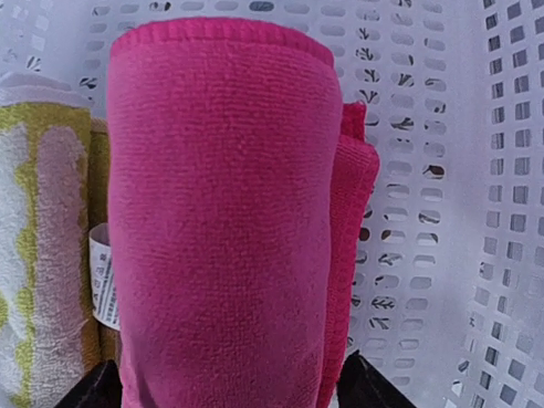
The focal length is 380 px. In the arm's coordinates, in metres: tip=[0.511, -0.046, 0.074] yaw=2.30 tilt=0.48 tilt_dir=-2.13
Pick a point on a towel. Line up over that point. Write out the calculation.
Towel: at (225, 105)
Spot straight below the gripper: (230, 378)
Gap right in the picture ~ 0.003 m
Gap up in the picture ~ 0.068 m
Picture right, in the arm's axes = (cos(yaw), sin(yaw)) = (cos(2.30), sin(2.30)) = (-0.666, 0.746)
Picture up, in the arm's axes = (-sin(yaw), cos(yaw)) = (-0.746, -0.666)
Move = gap right * picture right + gap up * picture up = 0.003 * (-0.666, 0.746) + 0.068 * (-0.746, -0.666) = (-0.053, -0.043) m
New position = tip + move = (0.511, -0.046) + (-0.053, -0.043) = (0.458, -0.089) m
Distance to move = sqrt((-0.053)**2 + (-0.043)**2) = 0.068 m
Lined up to begin with (within 0.02 m)? 0.068 >= 0.02, so no
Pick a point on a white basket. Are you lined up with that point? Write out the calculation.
White basket: at (446, 19)
Spot straight below the gripper: (230, 378)
Gap right in the picture ~ 0.095 m
Gap up in the picture ~ 0.126 m
Picture right, in the arm's axes = (cos(yaw), sin(yaw)) = (cos(2.30), sin(2.30)) = (-0.666, 0.746)
Picture up, in the arm's axes = (-sin(yaw), cos(yaw)) = (-0.746, -0.666)
Move = gap right * picture right + gap up * picture up = 0.095 * (-0.666, 0.746) + 0.126 * (-0.746, -0.666) = (-0.157, -0.013) m
New position = tip + move = (0.511, -0.046) + (-0.157, -0.013) = (0.354, -0.059) m
Distance to move = sqrt((-0.157)**2 + (-0.013)**2) = 0.158 m
Lined up (within 0.02 m)? 0.158 >= 0.02, so no
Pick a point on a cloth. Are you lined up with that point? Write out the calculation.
Cloth: at (354, 174)
Spot straight below the gripper: (230, 378)
Gap right in the picture ~ 0.037 m
Gap up in the picture ~ 0.055 m
Picture right, in the arm's axes = (cos(yaw), sin(yaw)) = (cos(2.30), sin(2.30)) = (-0.666, 0.746)
Picture up, in the arm's axes = (-sin(yaw), cos(yaw)) = (-0.746, -0.666)
Move = gap right * picture right + gap up * picture up = 0.037 * (-0.666, 0.746) + 0.055 * (-0.746, -0.666) = (-0.066, -0.009) m
New position = tip + move = (0.511, -0.046) + (-0.066, -0.009) = (0.445, -0.055) m
Distance to move = sqrt((-0.066)**2 + (-0.009)**2) = 0.067 m
Lined up (within 0.02 m)? 0.067 >= 0.02, so no
